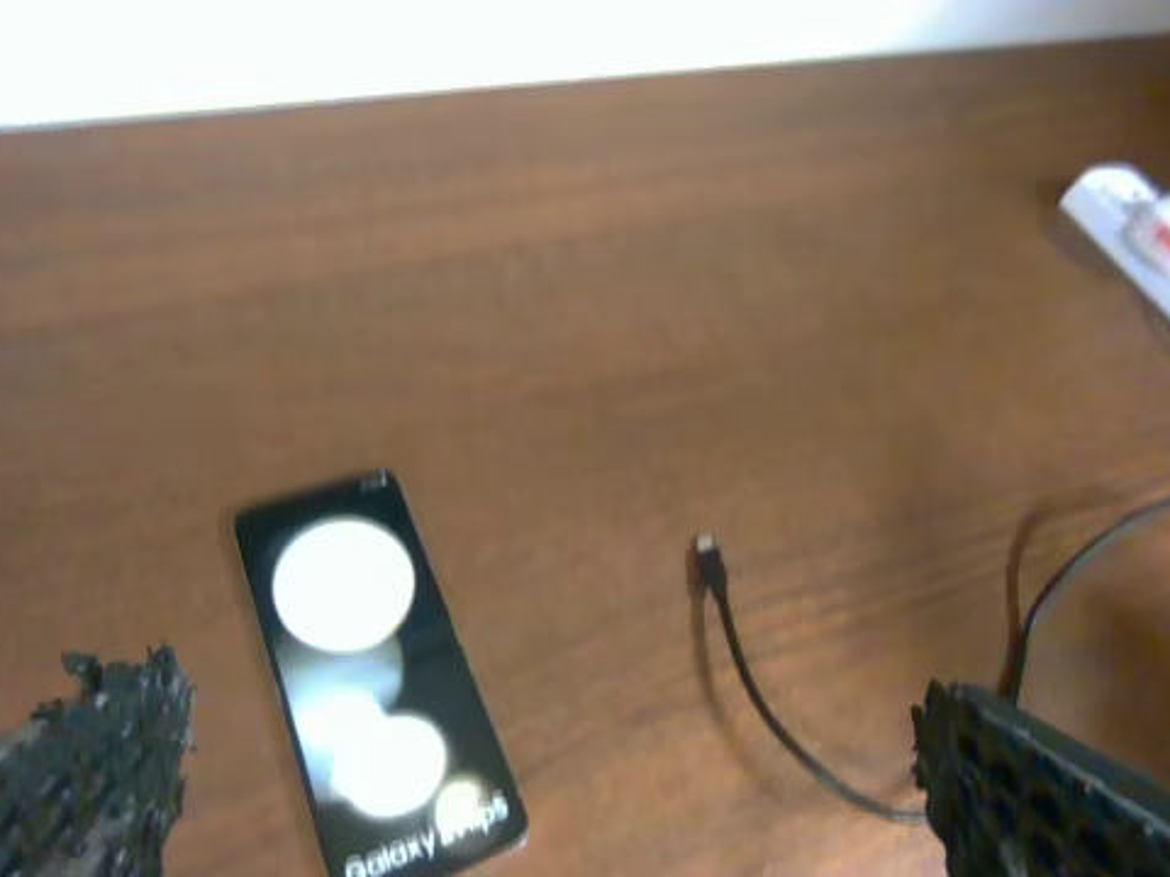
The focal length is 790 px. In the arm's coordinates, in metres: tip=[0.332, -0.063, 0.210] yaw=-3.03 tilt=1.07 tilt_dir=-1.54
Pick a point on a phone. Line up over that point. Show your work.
Phone: pixel (408, 778)
Going straight down, the gripper lands: below the image
Error right in the image ≈ -0.027 m
Error up in the image ≈ 0.038 m
Image right, in the arm's axes = (cos(yaw), sin(yaw)) = (cos(-3.03), sin(-3.03)) = (-0.994, -0.111)
Image up, in the arm's axes = (-sin(yaw), cos(yaw)) = (0.111, -0.994)
Move = error right * image right + error up * image up = -0.027 * (-0.994, -0.111) + 0.038 * (0.111, -0.994) = (0.031, -0.035) m
Goal = tip + move = (0.332, -0.063) + (0.031, -0.035) = (0.363, -0.098) m
Length of the move = sqrt(0.031^2 + (-0.035)^2) = 0.047 m
Already lined up (within 0.02 m)? 0.047 >= 0.02, so no
